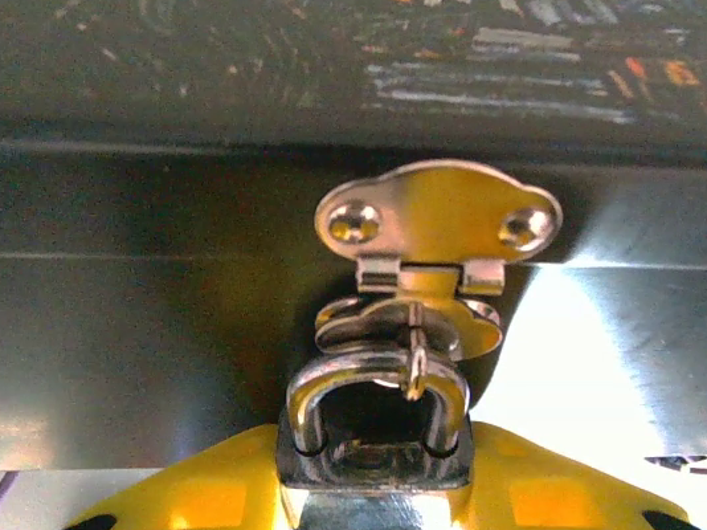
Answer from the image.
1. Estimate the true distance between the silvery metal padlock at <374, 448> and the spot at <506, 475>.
2.0 cm
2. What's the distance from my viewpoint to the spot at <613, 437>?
10.5 cm
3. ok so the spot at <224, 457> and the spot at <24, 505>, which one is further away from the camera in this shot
the spot at <24, 505>
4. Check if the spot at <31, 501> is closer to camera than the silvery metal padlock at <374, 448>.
no
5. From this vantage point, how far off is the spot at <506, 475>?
7.1 cm
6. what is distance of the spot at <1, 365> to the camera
7.7 cm
